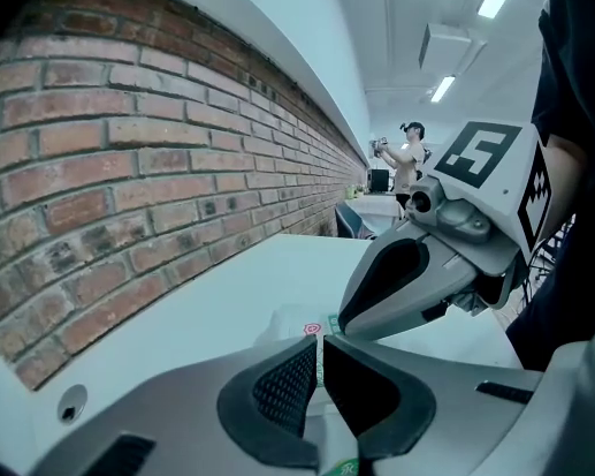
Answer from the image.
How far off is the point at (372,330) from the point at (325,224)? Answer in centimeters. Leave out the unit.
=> 127.3
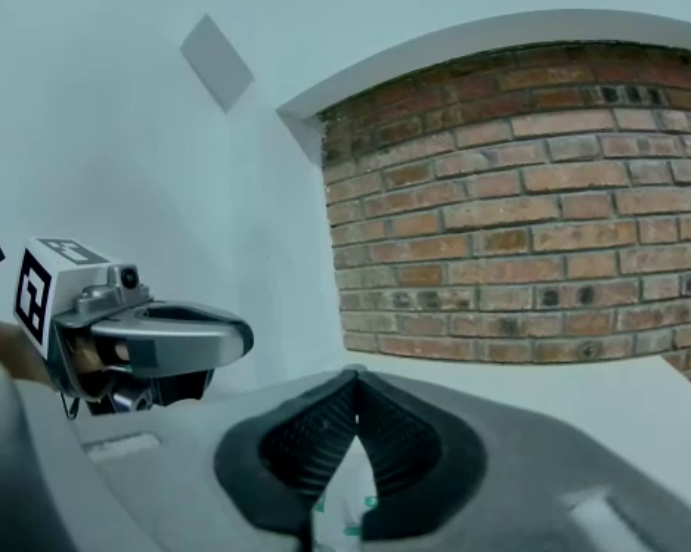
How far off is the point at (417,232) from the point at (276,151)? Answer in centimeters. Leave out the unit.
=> 39.3
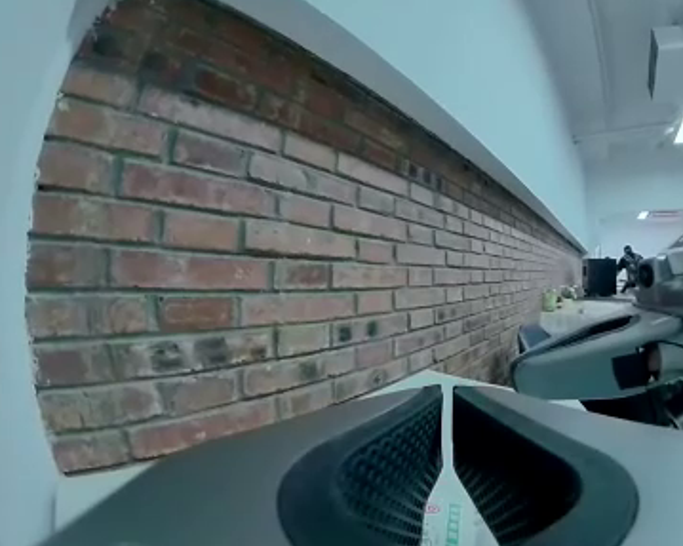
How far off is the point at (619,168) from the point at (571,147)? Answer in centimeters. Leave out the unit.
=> 159.8
